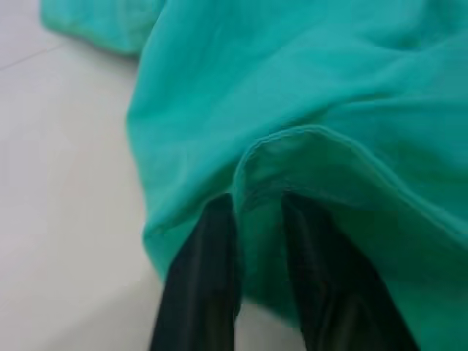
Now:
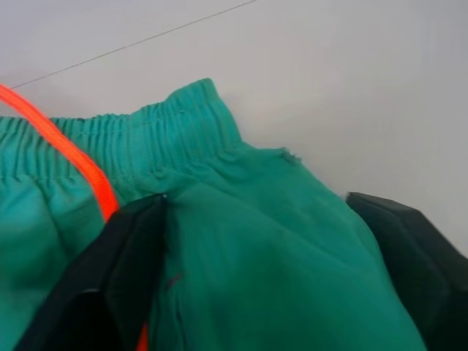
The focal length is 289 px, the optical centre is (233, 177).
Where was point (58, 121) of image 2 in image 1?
out of view
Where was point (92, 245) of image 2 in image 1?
on the gripper
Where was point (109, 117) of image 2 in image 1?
out of view
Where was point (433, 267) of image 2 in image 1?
on the gripper
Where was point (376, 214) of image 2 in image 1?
on the gripper
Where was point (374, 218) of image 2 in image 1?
on the gripper
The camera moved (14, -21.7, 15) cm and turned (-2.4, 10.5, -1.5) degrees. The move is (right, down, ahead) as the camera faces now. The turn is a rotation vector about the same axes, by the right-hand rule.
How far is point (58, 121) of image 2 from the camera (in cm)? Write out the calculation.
Same point in image 1: out of view, so can't triangulate
Estimated depth ≈ 10.7 cm
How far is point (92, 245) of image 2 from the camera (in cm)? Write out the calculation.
Same point in image 1: it moves with the camera, so can't triangulate
Estimated depth ≈ 6.5 cm
